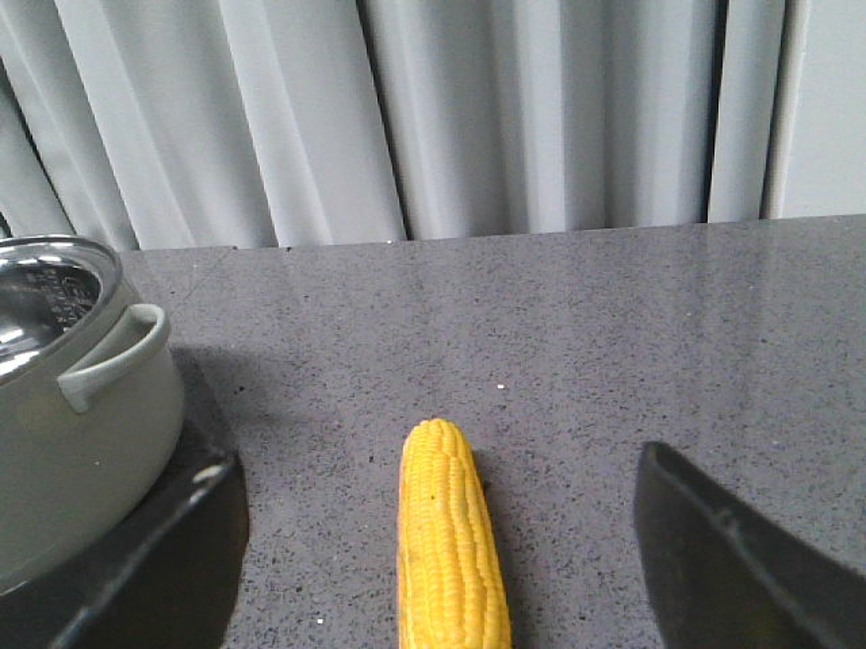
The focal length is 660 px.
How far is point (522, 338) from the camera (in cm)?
52.5
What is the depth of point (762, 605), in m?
0.073
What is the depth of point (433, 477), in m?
0.349
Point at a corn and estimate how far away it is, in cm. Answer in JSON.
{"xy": [447, 542], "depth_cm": 31.1}
